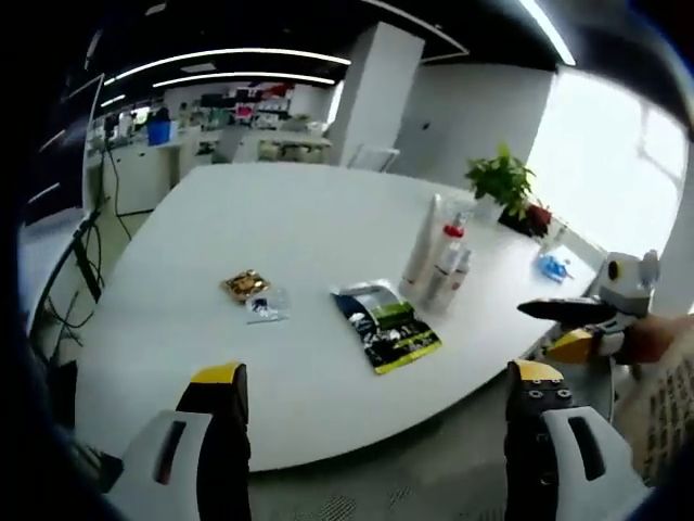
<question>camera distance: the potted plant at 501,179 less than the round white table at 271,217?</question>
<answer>No.</answer>
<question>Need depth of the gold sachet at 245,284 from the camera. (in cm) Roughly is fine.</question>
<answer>32 cm.</answer>
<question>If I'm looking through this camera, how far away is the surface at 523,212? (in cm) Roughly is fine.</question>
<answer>91 cm.</answer>
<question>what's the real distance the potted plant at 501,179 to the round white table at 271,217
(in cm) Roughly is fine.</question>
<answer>97 cm.</answer>
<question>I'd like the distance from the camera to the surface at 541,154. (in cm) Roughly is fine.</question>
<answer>166 cm.</answer>
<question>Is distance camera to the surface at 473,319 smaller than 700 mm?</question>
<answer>Yes.</answer>
